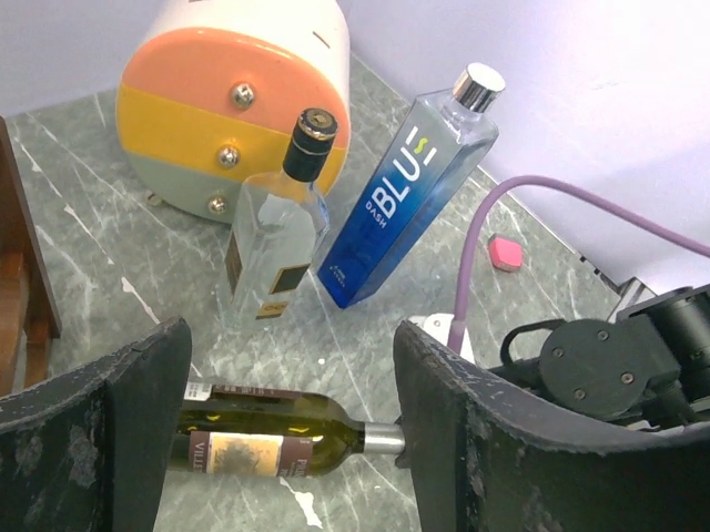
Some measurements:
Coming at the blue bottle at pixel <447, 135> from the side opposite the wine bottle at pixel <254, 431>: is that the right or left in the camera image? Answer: Right
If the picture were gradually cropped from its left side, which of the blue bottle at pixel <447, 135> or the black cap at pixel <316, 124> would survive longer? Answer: The blue bottle
